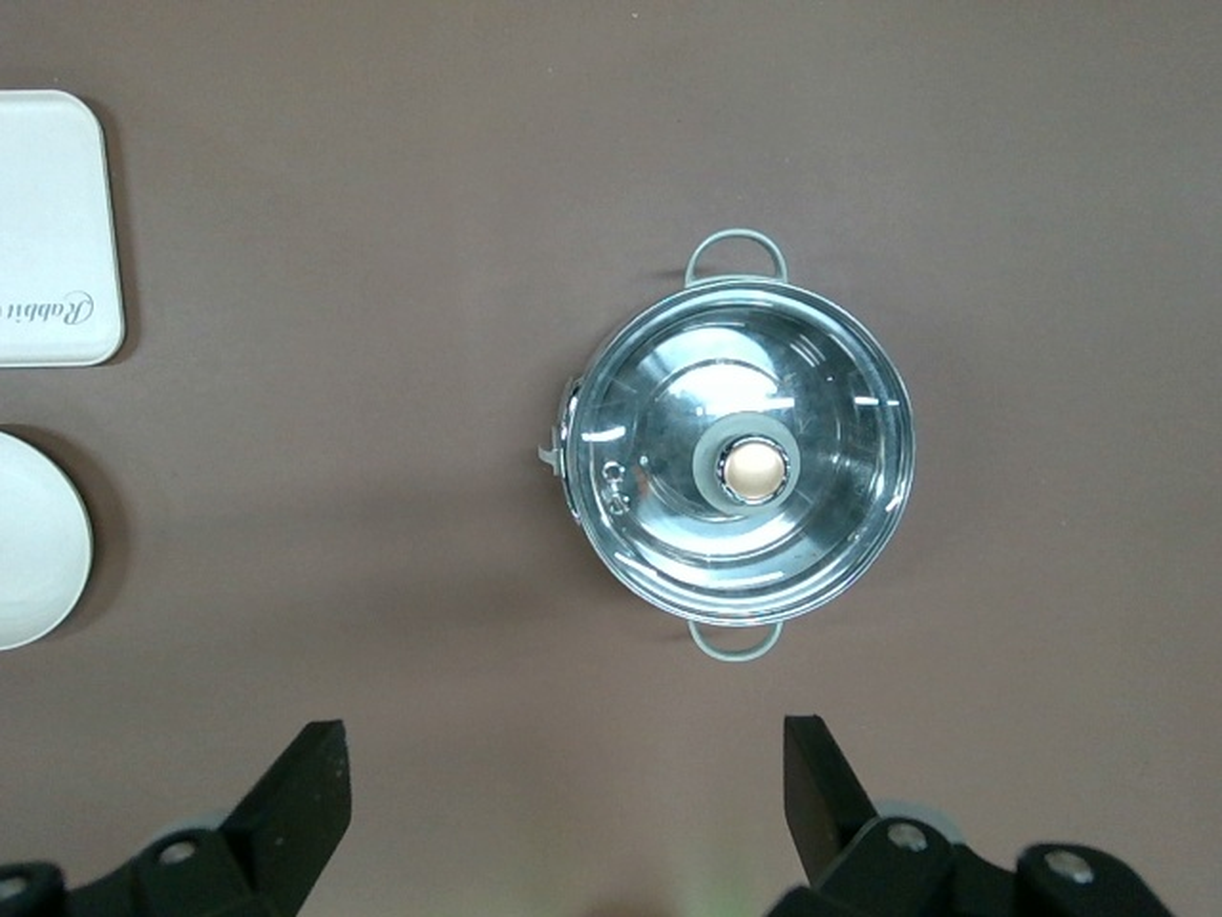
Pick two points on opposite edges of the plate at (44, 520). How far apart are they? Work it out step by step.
Real size ≈ 15.6 cm
Edge pixels: (45, 457), (45, 635)
Apparent size = 635 - 457 = 178 px
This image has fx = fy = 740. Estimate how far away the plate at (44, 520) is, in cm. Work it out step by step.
Distance = focal length * real size / apparent size = 740 * 15.6 / 178 = 64.9 cm
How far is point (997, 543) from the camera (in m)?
0.655
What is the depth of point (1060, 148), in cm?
60.9
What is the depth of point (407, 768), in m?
0.686
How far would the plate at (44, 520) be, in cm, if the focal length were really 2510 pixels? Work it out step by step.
Distance = focal length * real size / apparent size = 2510 * 15.6 / 178 = 220.0 cm
